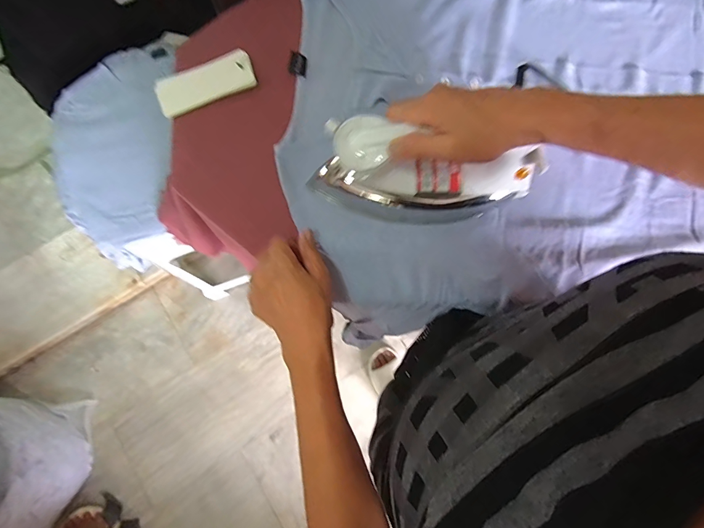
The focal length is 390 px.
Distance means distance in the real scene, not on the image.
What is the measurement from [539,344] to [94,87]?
0.816 meters

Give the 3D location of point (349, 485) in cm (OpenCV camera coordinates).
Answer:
(-0.2, 19.1, 33.1)

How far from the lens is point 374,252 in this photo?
1.482 feet

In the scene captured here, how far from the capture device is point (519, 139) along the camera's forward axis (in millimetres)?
304

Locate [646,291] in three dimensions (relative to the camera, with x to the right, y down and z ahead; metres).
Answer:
(0.156, 0.015, 0.204)

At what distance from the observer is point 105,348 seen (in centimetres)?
122.7

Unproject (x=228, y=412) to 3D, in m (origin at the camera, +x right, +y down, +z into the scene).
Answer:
(-0.389, 0.469, 1.214)

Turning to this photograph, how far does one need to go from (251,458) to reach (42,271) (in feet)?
2.954

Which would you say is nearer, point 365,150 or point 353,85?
point 365,150

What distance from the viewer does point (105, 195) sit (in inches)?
26.56

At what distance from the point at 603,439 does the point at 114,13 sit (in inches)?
37.78

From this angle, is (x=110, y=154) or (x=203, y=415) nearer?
(x=110, y=154)

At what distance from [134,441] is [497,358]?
131.5 centimetres

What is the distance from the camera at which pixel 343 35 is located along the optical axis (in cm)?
47.9

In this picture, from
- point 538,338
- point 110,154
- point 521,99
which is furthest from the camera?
point 110,154

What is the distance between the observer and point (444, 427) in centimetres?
22.0

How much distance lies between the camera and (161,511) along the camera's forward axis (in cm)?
113.5

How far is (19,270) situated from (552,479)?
1594 mm

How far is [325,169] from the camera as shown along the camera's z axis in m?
0.449

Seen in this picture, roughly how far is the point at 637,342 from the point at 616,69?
17.21 inches

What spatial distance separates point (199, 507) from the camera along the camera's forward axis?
3.698 ft

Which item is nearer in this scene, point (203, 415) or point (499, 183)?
point (499, 183)

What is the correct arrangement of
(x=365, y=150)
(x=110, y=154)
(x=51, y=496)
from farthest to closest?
(x=51, y=496) > (x=110, y=154) > (x=365, y=150)
